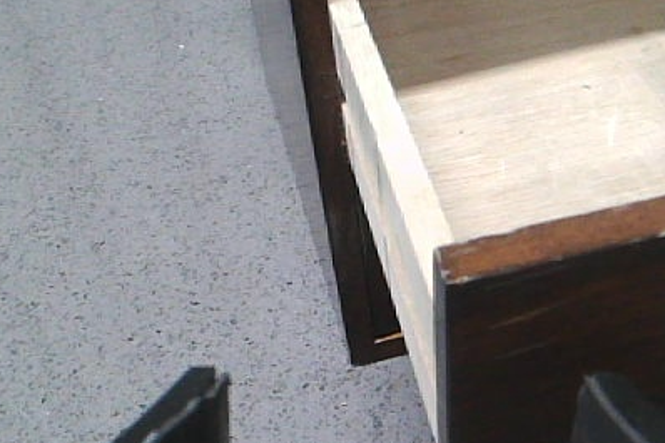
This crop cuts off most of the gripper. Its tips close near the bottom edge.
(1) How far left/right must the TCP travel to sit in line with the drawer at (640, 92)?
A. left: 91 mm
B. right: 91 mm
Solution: B.
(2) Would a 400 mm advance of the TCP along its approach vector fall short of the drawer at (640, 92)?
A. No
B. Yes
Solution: A.
